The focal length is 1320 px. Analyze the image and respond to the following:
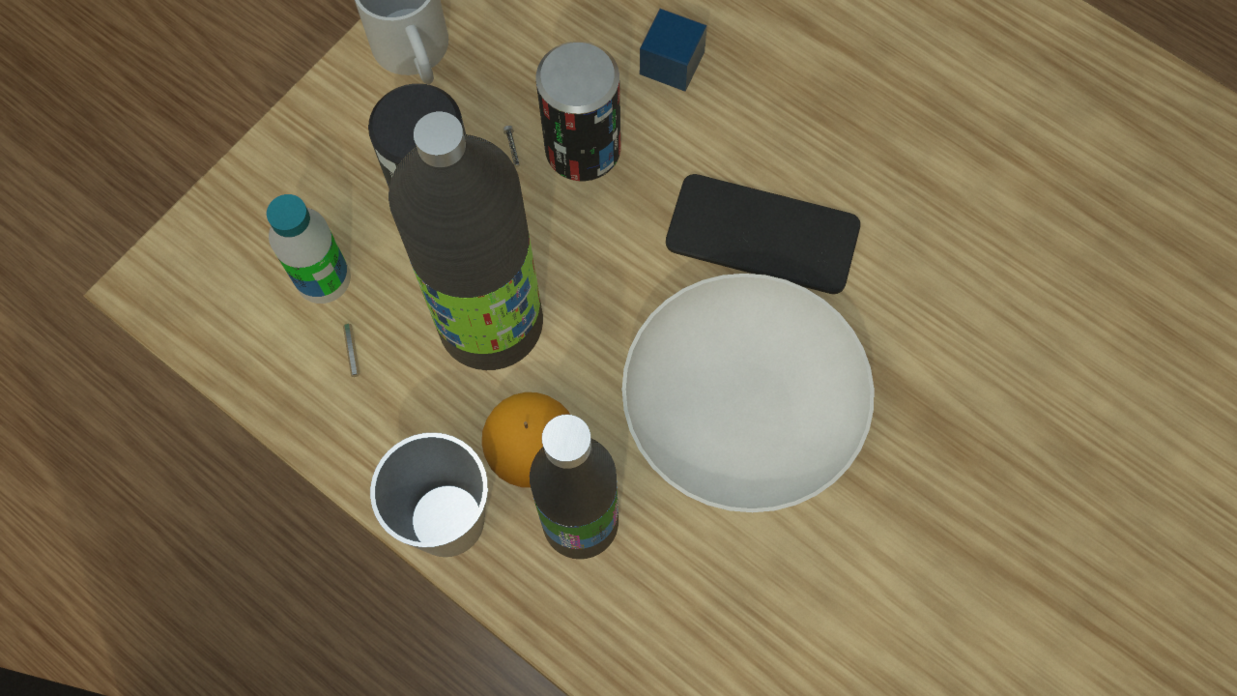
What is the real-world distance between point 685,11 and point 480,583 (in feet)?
1.79

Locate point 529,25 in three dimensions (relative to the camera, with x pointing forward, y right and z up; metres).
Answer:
(1.195, -0.081, 0.292)

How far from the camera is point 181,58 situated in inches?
84.74

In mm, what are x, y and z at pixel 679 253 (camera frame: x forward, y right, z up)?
(1110, 52, 79)

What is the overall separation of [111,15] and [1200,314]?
5.876ft

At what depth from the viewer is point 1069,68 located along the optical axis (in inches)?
46.18

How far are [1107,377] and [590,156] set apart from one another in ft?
1.50

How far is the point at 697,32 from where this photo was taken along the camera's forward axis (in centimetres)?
113.8

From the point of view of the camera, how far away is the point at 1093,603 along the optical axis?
1.01 metres

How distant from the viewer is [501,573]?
40.22 inches

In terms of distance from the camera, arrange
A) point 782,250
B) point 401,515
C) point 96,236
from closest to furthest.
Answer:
point 401,515
point 782,250
point 96,236

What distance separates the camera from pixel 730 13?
119.7cm

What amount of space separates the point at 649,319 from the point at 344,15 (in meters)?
1.34

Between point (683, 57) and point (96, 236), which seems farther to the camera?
point (96, 236)

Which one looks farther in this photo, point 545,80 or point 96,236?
point 96,236

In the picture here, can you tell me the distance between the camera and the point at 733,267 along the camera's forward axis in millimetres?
1105

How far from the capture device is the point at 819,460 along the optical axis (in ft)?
3.38
